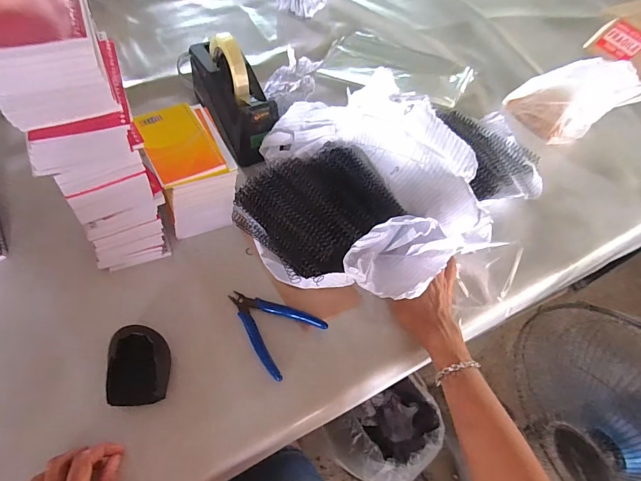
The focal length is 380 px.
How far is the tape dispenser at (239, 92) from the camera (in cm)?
57.9
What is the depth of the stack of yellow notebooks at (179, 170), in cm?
52.1
